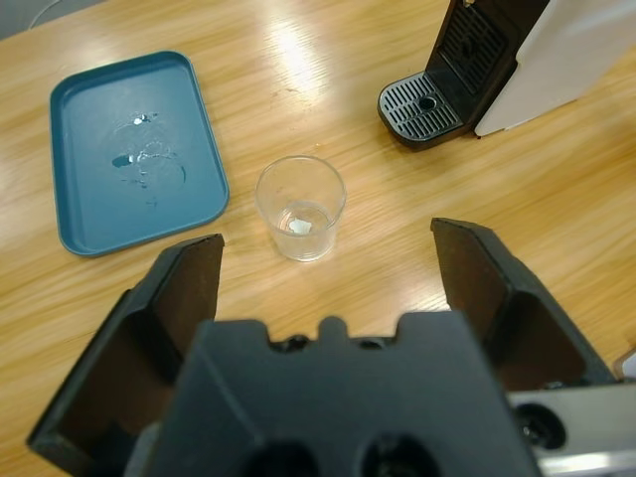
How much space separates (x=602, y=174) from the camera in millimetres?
342

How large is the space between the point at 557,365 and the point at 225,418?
7.2 cm

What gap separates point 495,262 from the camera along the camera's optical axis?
83 millimetres

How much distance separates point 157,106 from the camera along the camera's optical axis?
0.345 meters

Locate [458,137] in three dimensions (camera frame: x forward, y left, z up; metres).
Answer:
(0.349, -0.158, 0.142)

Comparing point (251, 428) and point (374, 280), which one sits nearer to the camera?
point (251, 428)

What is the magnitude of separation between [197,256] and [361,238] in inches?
8.85

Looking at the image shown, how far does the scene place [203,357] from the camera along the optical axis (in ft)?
0.172

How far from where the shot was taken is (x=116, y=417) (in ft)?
0.211

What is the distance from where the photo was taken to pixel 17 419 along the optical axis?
0.251m

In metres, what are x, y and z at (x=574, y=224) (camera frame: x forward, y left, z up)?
(0.322, -0.275, 0.037)

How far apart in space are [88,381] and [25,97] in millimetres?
480

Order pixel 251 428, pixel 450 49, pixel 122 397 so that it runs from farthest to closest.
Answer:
pixel 450 49, pixel 122 397, pixel 251 428

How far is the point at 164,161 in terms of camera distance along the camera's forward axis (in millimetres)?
325

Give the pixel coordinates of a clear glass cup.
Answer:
(301, 206)

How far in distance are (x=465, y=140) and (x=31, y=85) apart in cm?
53.5

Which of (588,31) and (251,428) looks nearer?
(251,428)

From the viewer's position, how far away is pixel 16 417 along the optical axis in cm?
25.2
